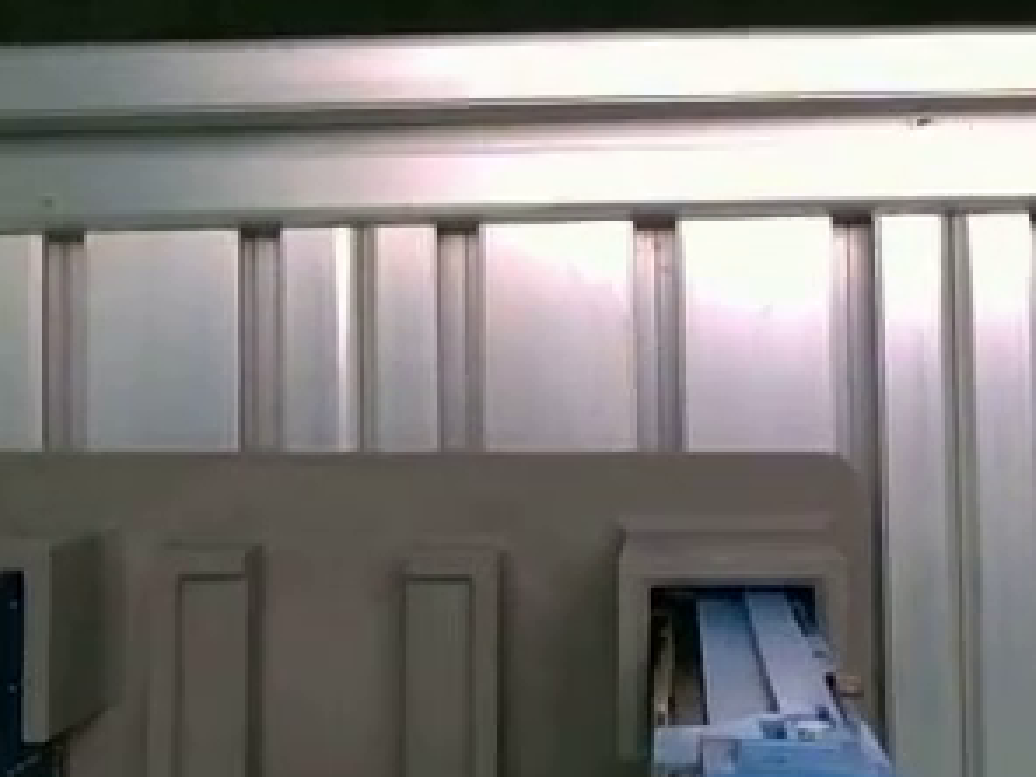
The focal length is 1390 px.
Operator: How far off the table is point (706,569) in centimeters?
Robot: Its height is 4.2 centimeters.
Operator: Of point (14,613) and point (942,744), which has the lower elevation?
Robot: Point (942,744) is lower.
